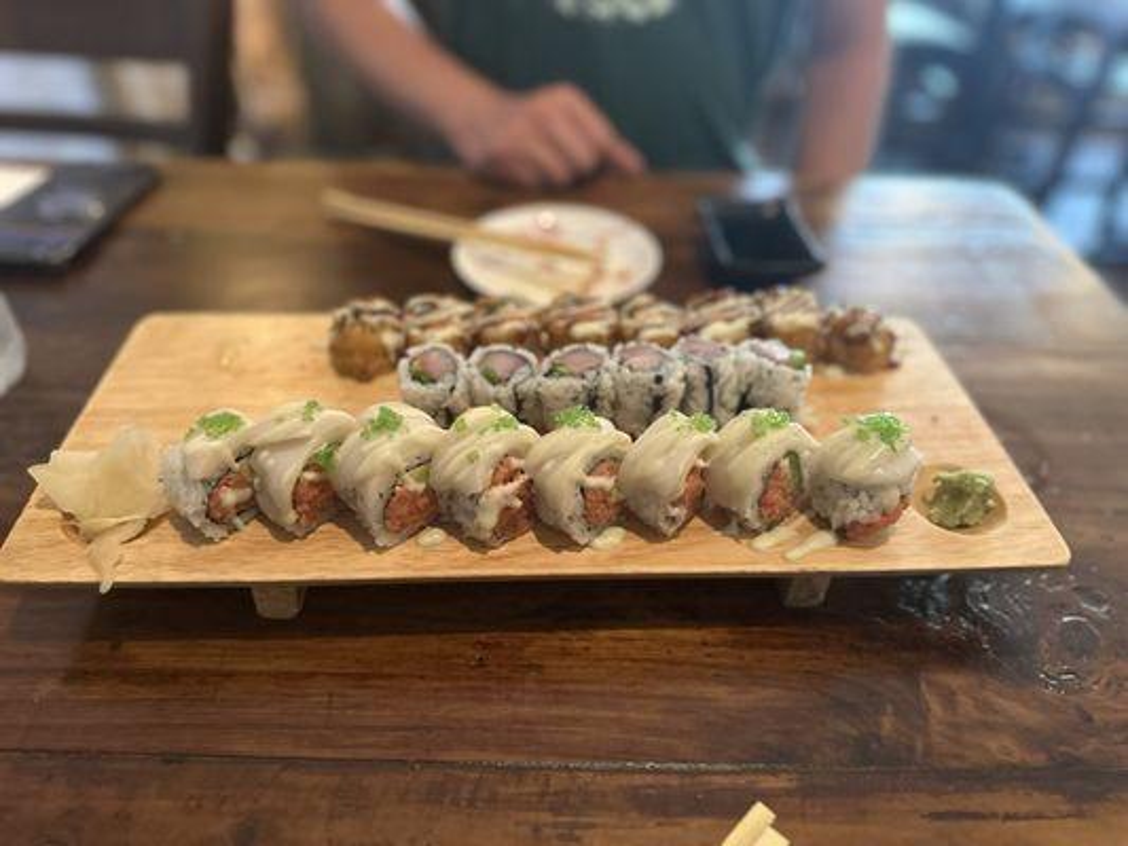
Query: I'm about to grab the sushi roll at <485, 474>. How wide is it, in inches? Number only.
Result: 1.8
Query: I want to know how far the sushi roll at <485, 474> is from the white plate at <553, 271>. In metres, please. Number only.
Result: 0.257
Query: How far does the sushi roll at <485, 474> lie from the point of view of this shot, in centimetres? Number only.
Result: 62.8
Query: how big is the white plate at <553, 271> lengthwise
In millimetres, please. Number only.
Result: 133
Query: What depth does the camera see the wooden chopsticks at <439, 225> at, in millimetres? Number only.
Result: 869
